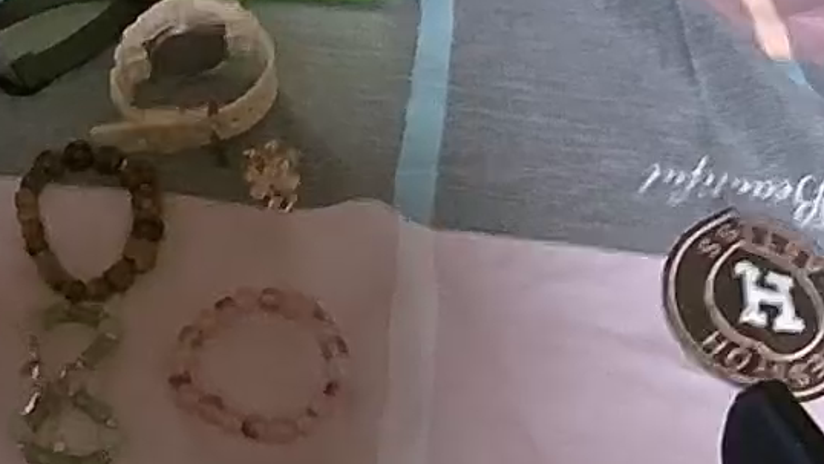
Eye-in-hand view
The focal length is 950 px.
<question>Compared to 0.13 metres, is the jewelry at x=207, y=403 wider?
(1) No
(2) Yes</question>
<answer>1</answer>
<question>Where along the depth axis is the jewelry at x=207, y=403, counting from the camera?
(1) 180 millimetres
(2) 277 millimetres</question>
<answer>2</answer>
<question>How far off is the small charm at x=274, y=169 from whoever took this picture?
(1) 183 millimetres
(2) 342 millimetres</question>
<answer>2</answer>
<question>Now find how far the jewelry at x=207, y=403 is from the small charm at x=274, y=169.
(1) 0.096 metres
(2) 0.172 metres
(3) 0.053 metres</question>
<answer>1</answer>
